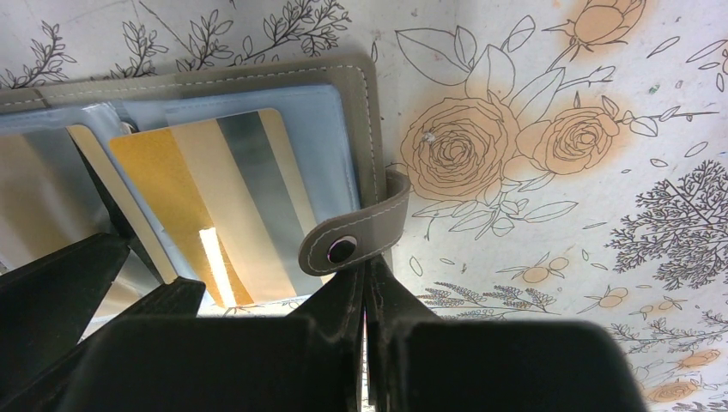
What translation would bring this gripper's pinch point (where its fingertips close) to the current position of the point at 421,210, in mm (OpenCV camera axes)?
(22, -18, -5)

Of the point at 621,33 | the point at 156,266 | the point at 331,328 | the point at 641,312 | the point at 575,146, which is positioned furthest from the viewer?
the point at 641,312

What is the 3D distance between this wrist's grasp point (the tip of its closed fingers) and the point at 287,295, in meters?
0.041

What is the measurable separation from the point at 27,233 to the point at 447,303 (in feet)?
0.567

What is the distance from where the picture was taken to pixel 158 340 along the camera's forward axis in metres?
0.033

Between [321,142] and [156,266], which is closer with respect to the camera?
[321,142]

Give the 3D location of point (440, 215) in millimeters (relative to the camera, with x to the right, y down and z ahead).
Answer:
(29, 2, 146)

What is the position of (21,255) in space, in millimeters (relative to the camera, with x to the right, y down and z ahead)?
(-131, 17, 139)

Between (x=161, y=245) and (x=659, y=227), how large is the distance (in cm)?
20.2

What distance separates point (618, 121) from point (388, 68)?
0.080 metres

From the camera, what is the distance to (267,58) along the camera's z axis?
0.109 meters

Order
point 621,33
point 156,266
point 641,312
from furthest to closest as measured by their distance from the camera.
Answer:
point 641,312 → point 156,266 → point 621,33

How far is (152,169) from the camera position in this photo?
0.119 m

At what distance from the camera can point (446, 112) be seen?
120 mm

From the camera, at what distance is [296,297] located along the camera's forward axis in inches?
6.42

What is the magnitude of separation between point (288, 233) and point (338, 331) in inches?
2.89

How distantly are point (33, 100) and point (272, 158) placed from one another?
75 millimetres

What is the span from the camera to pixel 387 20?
0.339 feet

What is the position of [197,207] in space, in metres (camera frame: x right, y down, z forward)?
(-0.059, -0.001, 0.129)

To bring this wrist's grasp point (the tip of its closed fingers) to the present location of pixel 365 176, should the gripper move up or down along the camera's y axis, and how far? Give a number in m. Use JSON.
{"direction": "up", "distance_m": 0.030}

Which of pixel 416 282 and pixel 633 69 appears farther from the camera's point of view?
pixel 416 282

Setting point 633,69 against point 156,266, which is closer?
point 633,69

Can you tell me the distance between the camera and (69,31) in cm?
10.3

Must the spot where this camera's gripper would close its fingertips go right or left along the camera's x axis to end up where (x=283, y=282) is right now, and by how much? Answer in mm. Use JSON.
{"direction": "left", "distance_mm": 34}

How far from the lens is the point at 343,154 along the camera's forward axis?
122 millimetres

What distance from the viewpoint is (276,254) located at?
14.4cm
